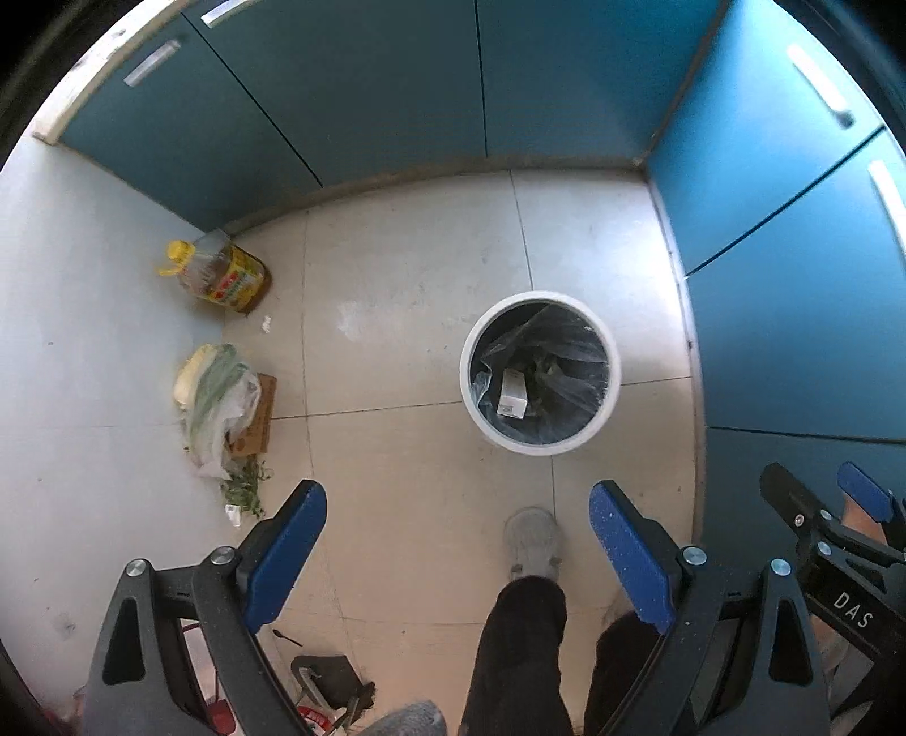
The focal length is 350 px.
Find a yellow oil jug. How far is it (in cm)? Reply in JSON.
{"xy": [218, 275], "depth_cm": 65.3}
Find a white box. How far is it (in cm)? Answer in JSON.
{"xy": [513, 391], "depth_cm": 59.1}
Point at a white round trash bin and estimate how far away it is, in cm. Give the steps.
Location: (602, 422)
Edges: (540, 291), (540, 456)
Apparent span = 456 - 291 = 165 px
True span ≈ 24.6 cm
Depth = focal length * true span / apparent span = 350 * 24.6 / 165 = 52.2 cm
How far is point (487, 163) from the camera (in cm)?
72.1
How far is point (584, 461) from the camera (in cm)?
72.3
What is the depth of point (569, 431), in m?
0.52
